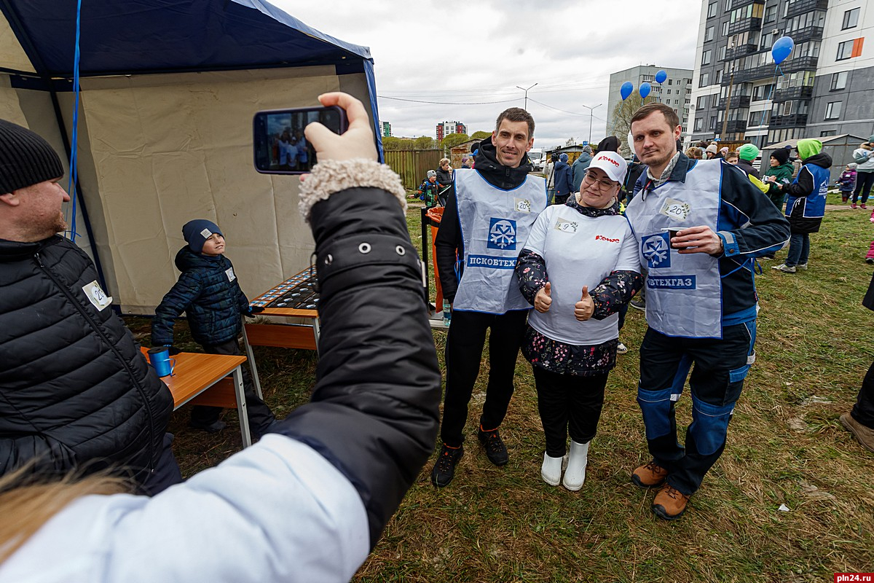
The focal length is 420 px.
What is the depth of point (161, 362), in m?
2.40
